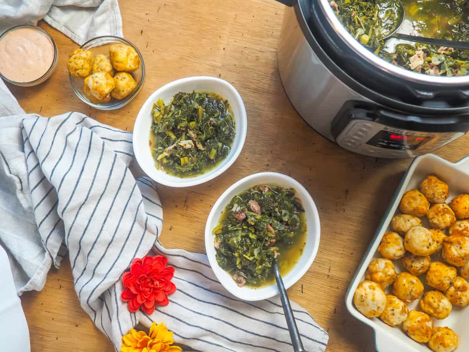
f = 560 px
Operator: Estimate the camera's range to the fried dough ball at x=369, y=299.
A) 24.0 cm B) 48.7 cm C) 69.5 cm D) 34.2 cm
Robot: C
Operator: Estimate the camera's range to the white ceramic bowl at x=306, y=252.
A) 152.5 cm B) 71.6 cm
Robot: B
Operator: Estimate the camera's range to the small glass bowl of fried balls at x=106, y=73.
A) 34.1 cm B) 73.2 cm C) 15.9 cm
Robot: B
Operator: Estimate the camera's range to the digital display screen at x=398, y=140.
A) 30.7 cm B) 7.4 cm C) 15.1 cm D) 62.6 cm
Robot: D
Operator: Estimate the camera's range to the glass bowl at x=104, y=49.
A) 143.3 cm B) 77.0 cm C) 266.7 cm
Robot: B
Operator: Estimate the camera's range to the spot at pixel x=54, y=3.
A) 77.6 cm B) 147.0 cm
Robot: A
